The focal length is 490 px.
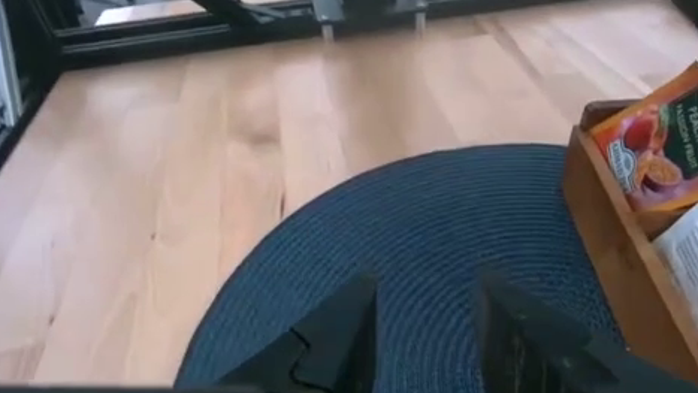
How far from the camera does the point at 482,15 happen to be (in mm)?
569

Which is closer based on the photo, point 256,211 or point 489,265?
point 489,265

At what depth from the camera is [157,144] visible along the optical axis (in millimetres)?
427

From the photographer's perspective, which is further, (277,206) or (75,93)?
(75,93)

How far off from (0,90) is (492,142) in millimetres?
453

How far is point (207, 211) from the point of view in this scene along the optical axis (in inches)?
13.86

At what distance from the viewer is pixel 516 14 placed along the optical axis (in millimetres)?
564

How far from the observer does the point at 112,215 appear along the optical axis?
14.16 inches

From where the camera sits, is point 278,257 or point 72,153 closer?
point 278,257

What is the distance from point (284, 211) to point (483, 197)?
13.8 centimetres

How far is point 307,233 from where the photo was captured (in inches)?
12.57

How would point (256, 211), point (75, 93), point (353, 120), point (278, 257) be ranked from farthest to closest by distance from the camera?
point (75, 93), point (353, 120), point (256, 211), point (278, 257)

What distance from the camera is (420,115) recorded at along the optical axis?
1.370ft

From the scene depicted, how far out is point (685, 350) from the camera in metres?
0.18

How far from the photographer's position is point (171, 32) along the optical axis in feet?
1.86

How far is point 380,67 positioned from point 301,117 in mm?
111

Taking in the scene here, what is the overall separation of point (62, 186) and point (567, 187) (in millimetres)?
377

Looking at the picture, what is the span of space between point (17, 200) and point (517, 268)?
371 mm

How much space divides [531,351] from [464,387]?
170 mm

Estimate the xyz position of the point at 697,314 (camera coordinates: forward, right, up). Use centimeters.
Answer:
(20.1, 15.5, -5.2)

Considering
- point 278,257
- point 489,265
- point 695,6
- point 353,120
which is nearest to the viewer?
point 695,6

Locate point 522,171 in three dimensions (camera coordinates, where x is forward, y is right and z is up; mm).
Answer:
(343, 126, 18)

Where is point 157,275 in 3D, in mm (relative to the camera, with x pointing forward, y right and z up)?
(309, -118, -50)
